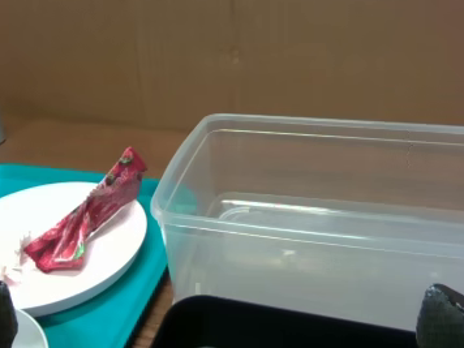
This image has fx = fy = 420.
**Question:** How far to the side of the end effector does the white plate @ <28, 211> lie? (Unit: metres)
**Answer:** 0.200 left

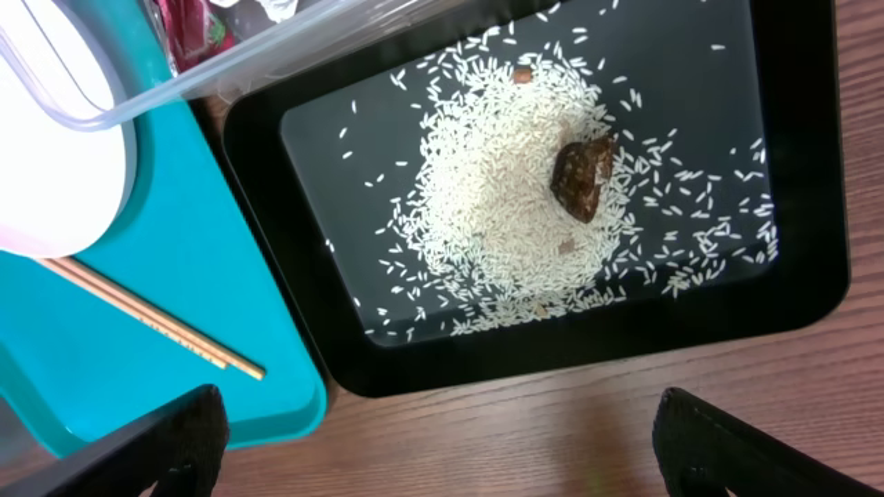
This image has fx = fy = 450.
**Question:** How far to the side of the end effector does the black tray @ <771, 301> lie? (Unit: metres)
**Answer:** 0.175 right

